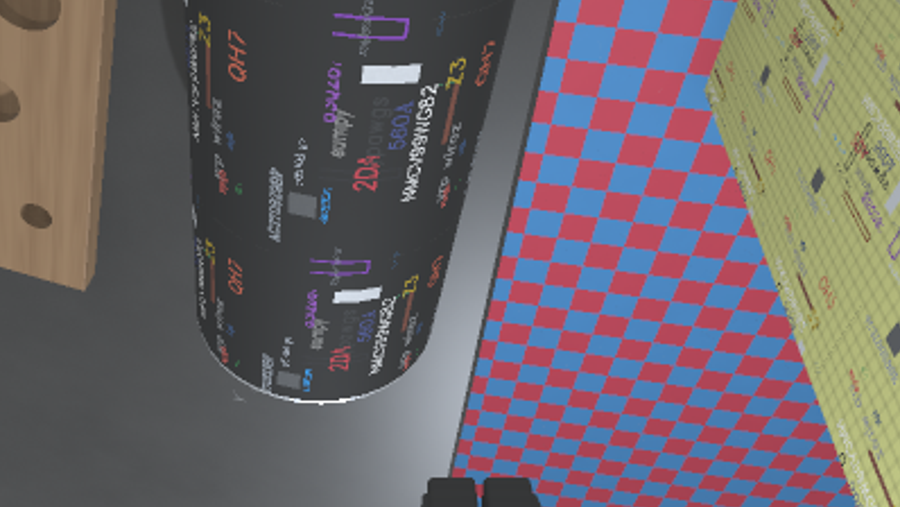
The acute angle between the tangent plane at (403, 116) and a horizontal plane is 28 degrees.
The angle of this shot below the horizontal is 47 degrees.
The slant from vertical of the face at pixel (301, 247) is 88 degrees.
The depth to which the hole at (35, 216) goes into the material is 0.006 m.
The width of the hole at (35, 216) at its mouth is 0.010 m.
